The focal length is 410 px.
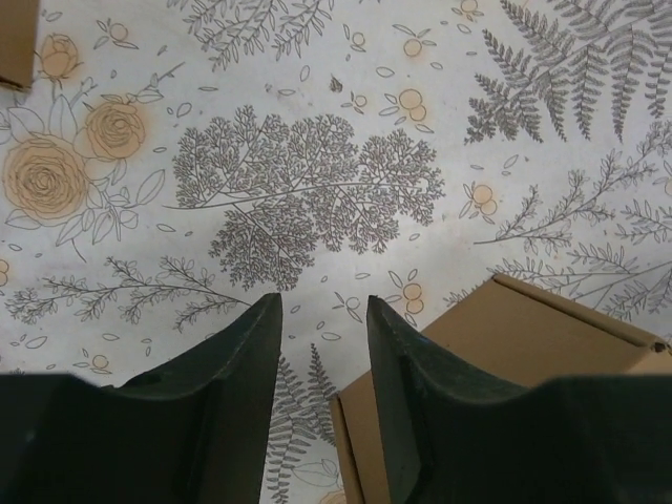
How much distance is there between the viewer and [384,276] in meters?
0.211

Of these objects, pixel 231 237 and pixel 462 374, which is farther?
pixel 231 237

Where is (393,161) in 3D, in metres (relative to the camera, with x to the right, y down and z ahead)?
(0.032, -0.047, 0.204)

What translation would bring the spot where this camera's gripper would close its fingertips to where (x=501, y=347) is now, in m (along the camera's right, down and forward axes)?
(0.070, 0.018, 0.013)

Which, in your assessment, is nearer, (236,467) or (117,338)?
(236,467)

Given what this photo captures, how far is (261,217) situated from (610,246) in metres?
0.185

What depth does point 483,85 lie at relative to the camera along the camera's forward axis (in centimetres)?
20.2

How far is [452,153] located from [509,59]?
0.176 feet

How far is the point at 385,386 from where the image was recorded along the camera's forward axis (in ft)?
0.337

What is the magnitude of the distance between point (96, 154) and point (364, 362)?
0.168 meters

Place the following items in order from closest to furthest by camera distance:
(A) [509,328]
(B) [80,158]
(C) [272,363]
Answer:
(C) [272,363] < (A) [509,328] < (B) [80,158]

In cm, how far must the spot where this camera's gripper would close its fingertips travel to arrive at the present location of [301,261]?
6.1

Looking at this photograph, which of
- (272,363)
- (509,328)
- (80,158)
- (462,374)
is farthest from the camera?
(80,158)

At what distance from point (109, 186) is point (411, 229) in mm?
148

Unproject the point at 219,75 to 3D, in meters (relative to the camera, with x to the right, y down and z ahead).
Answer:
(-0.051, -0.085, 0.192)

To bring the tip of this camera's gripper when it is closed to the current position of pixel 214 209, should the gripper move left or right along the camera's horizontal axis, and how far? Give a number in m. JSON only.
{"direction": "left", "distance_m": 0.054}

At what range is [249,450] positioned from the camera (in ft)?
0.299

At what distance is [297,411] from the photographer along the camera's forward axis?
21.8 centimetres

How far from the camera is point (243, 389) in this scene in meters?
0.084

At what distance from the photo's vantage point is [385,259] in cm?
21.0

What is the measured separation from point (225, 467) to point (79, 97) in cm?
18.9

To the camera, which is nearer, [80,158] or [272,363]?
[272,363]

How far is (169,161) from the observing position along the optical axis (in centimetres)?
19.6

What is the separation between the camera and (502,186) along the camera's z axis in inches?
8.24

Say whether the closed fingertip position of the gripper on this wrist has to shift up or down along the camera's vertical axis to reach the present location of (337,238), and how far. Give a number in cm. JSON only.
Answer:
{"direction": "up", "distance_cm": 2.6}

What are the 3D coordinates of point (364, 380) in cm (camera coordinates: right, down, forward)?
(1.9, 6.4, 21.2)

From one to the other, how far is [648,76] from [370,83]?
0.143 m
